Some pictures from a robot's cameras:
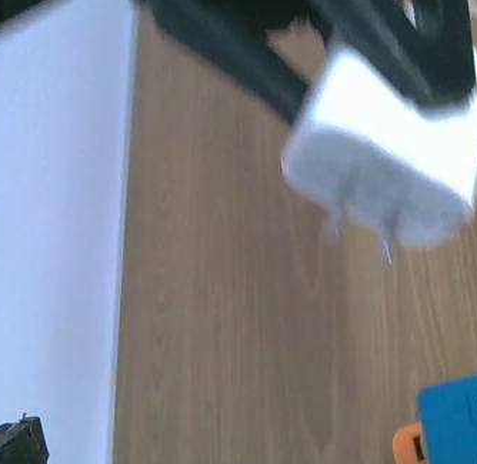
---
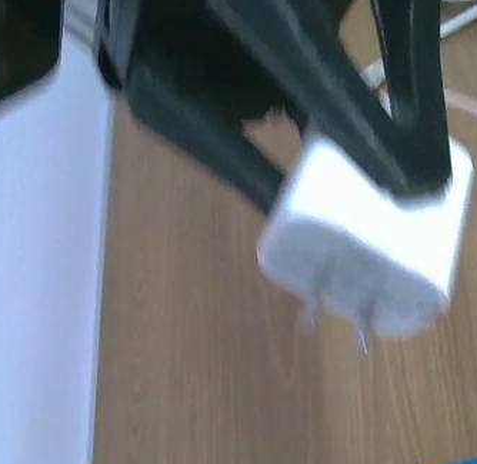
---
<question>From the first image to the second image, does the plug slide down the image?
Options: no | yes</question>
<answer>yes</answer>
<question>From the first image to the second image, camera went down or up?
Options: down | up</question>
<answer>up</answer>
